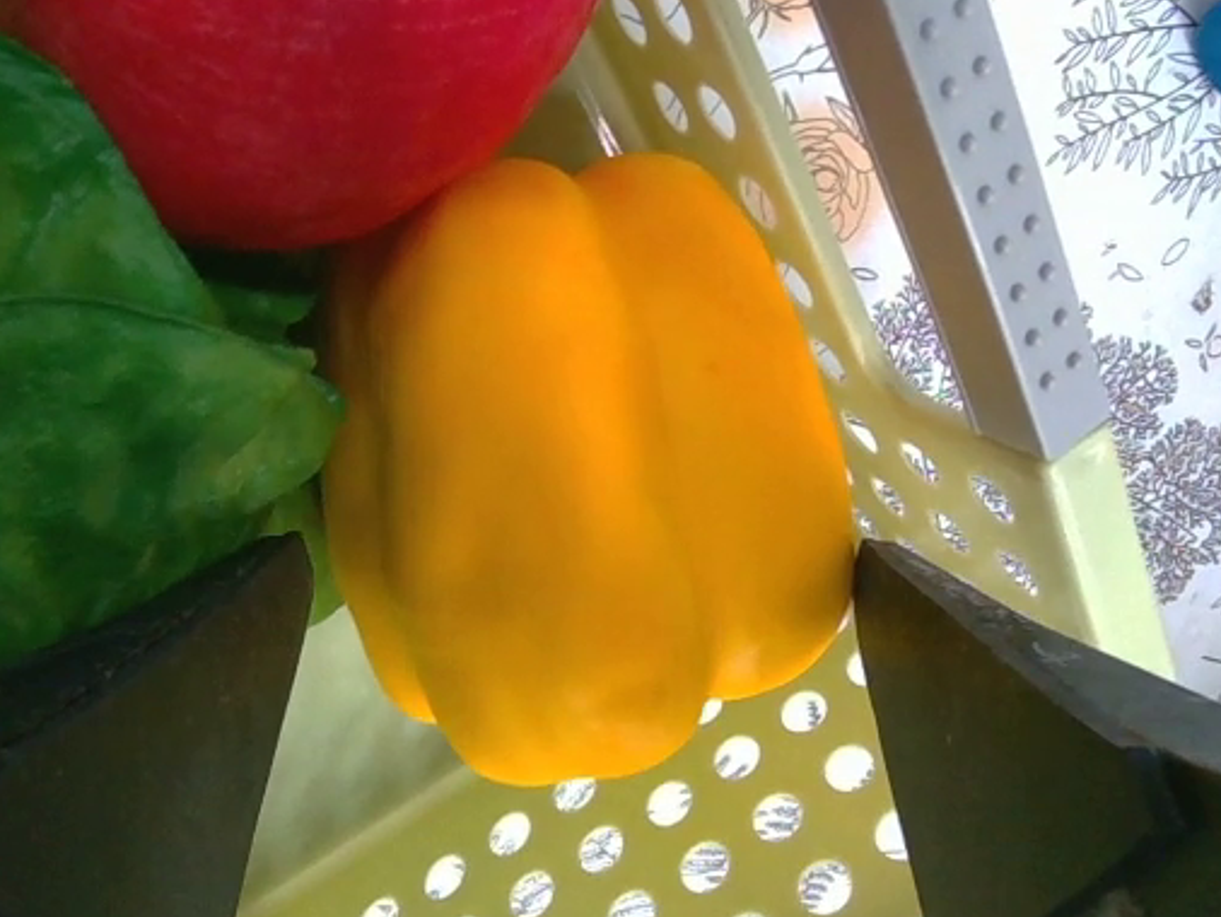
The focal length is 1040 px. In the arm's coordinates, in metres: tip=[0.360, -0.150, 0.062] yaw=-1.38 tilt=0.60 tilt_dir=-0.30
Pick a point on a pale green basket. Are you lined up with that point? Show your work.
Pale green basket: pixel (698, 853)
Going straight down, the gripper lands at: (576, 558)
Error right in the picture ≈ 0.023 m
Error up in the picture ≈ -0.061 m
Picture right, in the arm's axes = (cos(yaw), sin(yaw)) = (cos(-1.38), sin(-1.38)) = (0.190, -0.982)
Picture up, in the arm's axes = (-sin(yaw), cos(yaw)) = (0.982, 0.190)
Move = error right × picture right + error up × picture up = 0.023 × (0.190, -0.982) + (-0.061) × (0.982, 0.190) = (-0.056, -0.034) m
Target = tip + move = (0.360, -0.150) + (-0.056, -0.034) = (0.304, -0.184) m
Length of the move = √((-0.056)² + (-0.034)²) = 0.066 m
Lined up (within 0.02 m)? 0.066 ≥ 0.02, so no
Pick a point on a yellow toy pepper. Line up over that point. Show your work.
Yellow toy pepper: pixel (589, 442)
Going straight down, the gripper lands at: (576, 558)
Error right in the picture ≈ -0.003 m
Error up in the picture ≈ 0.025 m
Picture right, in the arm's axes = (cos(yaw), sin(yaw)) = (cos(-1.38), sin(-1.38)) = (0.190, -0.982)
Picture up, in the arm's axes = (-sin(yaw), cos(yaw)) = (0.982, 0.190)
Move = error right × picture right + error up × picture up = -0.003 × (0.190, -0.982) + 0.025 × (0.982, 0.190) = (0.024, 0.008) m
Target = tip + move = (0.360, -0.150) + (0.024, 0.008) = (0.384, -0.142) m
Length of the move = √(0.024² + 0.008²) = 0.025 m
Lined up to begin with (within 0.02 m)? 0.025 ≥ 0.02, so no
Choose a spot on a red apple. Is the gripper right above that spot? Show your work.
Red apple: pixel (312, 8)
Going straight down, the gripper lands at: (576, 558)
Error right in the picture ≈ -0.032 m
Error up in the picture ≈ 0.072 m
Picture right, in the arm's axes = (cos(yaw), sin(yaw)) = (cos(-1.38), sin(-1.38)) = (0.190, -0.982)
Picture up, in the arm's axes = (-sin(yaw), cos(yaw)) = (0.982, 0.190)
Move = error right × picture right + error up × picture up = -0.032 × (0.190, -0.982) + 0.072 × (0.982, 0.190) = (0.065, 0.045) m
Target = tip + move = (0.360, -0.150) + (0.065, 0.045) = (0.425, -0.105) m
Length of the move = √(0.065² + 0.045²) = 0.079 m
Lined up (within 0.02 m)? 0.079 ≥ 0.02, so no
